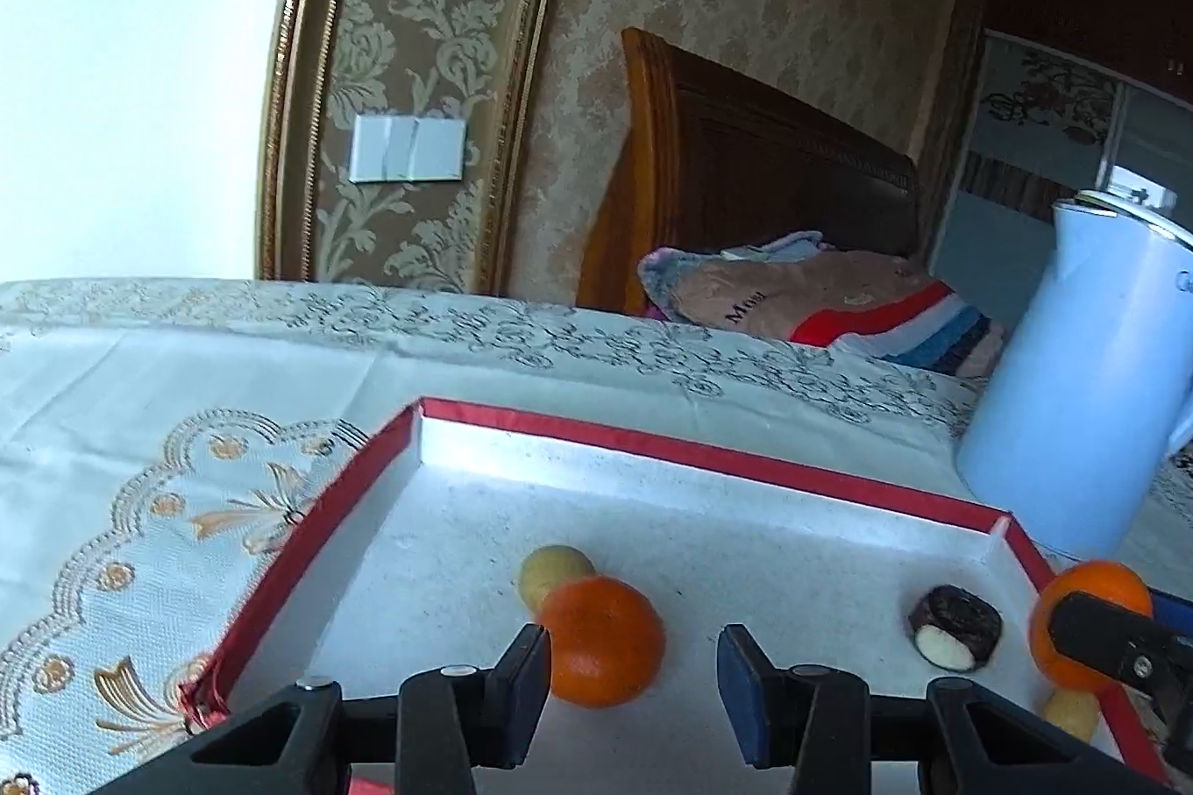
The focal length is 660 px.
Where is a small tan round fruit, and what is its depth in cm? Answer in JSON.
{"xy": [550, 565], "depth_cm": 22.9}
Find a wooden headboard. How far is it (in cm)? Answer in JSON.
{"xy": [726, 162], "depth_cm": 122.3}
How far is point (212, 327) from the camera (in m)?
0.394
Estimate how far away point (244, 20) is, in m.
0.511
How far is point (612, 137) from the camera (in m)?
1.105
